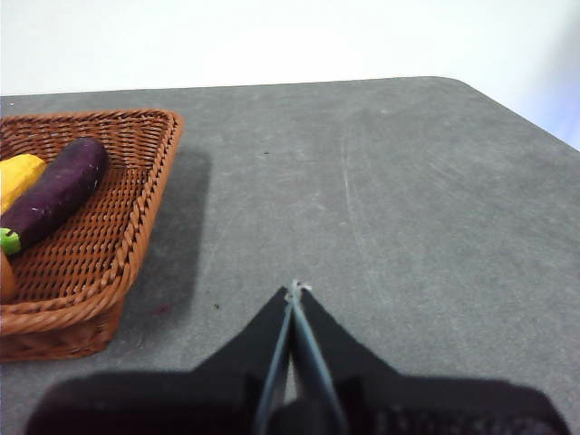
the surface at (457, 203) distance from lens	39.8 cm
the purple eggplant at (55, 191) distance from lens	32.8 cm
the yellow vegetable at (15, 177) distance from lens	33.9 cm
the potato at (4, 276) distance from lens	24.7 cm
the basket at (137, 218) distance from lens	26.5 cm
the surface at (537, 89) distance from lens	79.5 cm
the surface at (499, 304) vs the surface at (213, 56) nearer	the surface at (499, 304)
closer to camera (the surface at (62, 72) vs the surface at (517, 355))	the surface at (517, 355)
